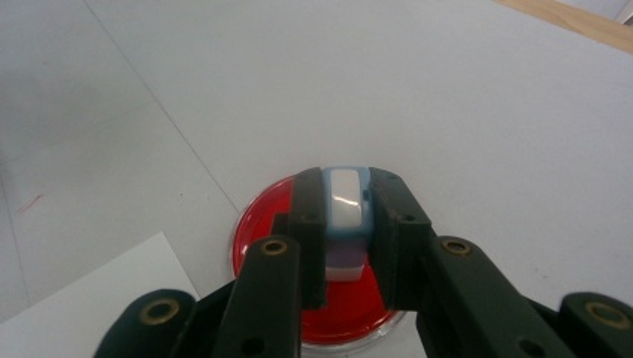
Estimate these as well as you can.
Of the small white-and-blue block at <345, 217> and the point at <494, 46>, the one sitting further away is the point at <494, 46>.
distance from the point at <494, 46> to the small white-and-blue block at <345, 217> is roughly 23 centimeters
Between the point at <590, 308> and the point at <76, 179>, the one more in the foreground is the point at <590, 308>.
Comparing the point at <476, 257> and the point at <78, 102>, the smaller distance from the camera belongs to the point at <476, 257>.
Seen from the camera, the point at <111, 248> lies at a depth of 15 centimeters.
